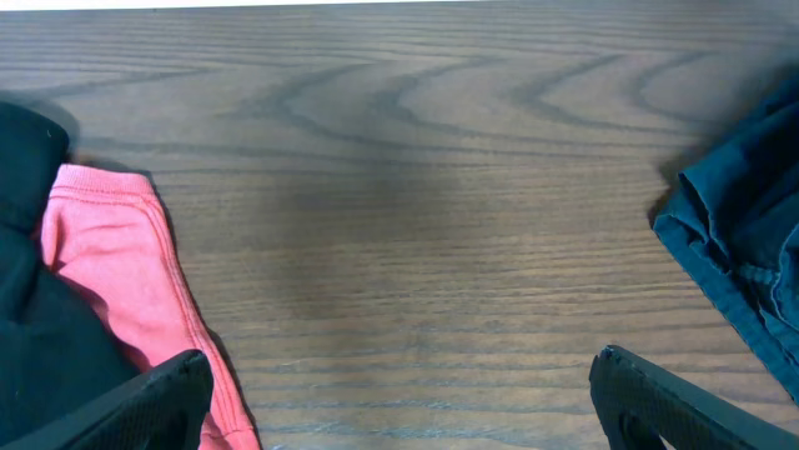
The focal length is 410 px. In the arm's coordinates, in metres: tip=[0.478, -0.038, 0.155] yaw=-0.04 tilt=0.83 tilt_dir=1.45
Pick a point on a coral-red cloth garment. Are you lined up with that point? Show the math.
Coral-red cloth garment: pixel (106, 241)
Spot straight below the gripper: (376, 377)
Offset right in the image ≈ -0.169 m
Offset up in the image ≈ 0.075 m
Image right, in the arm's axes = (cos(yaw), sin(yaw)) = (cos(-0.04), sin(-0.04)) = (0.999, -0.040)
Image up, in the arm's axes = (-sin(yaw), cos(yaw)) = (0.040, 0.999)
Move = offset right * image right + offset up * image up = -0.169 * (0.999, -0.040) + 0.075 * (0.040, 0.999) = (-0.166, 0.082) m
Goal = tip + move = (0.478, -0.038) + (-0.166, 0.082) = (0.312, 0.044) m
Length of the move = sqrt((-0.166)^2 + 0.082^2) = 0.185 m
Lined up (within 0.02 m)? 0.185 >= 0.02, so no
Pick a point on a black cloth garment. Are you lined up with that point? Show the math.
Black cloth garment: pixel (63, 361)
Spot straight below the gripper: (376, 377)
Offset right in the image ≈ -0.169 m
Offset up in the image ≈ 0.005 m
Image right, in the arm's axes = (cos(yaw), sin(yaw)) = (cos(-0.04), sin(-0.04)) = (0.999, -0.040)
Image up, in the arm's axes = (-sin(yaw), cos(yaw)) = (0.040, 0.999)
Move = offset right * image right + offset up * image up = -0.169 * (0.999, -0.040) + 0.005 * (0.040, 0.999) = (-0.169, 0.012) m
Goal = tip + move = (0.478, -0.038) + (-0.169, 0.012) = (0.309, -0.026) m
Length of the move = sqrt((-0.169)^2 + 0.012^2) = 0.169 m
Lined up (within 0.02 m)? 0.169 >= 0.02, so no
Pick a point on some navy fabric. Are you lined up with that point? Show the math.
Navy fabric: pixel (728, 218)
Spot straight below the gripper: (376, 377)
Offset right in the image ≈ 0.232 m
Offset up in the image ≈ 0.101 m
Image right, in the arm's axes = (cos(yaw), sin(yaw)) = (cos(-0.04), sin(-0.04)) = (0.999, -0.040)
Image up, in the arm's axes = (-sin(yaw), cos(yaw)) = (0.040, 0.999)
Move = offset right * image right + offset up * image up = 0.232 * (0.999, -0.040) + 0.101 * (0.040, 0.999) = (0.236, 0.092) m
Goal = tip + move = (0.478, -0.038) + (0.236, 0.092) = (0.714, 0.054) m
Length of the move = sqrt(0.236^2 + 0.092^2) = 0.253 m
Lined up (within 0.02 m)? 0.253 >= 0.02, so no
